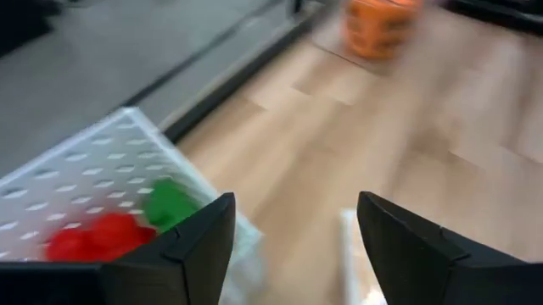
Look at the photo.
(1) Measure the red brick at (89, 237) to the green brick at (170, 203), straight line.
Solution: around 6.6 cm
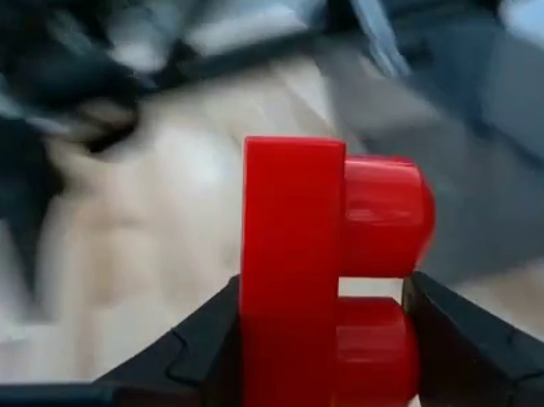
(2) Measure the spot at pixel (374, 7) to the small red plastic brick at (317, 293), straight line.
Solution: around 45.2 cm
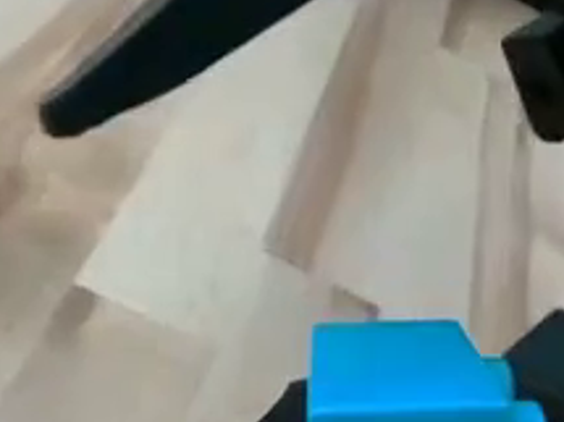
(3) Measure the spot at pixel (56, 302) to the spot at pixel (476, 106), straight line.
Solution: around 22.5 cm
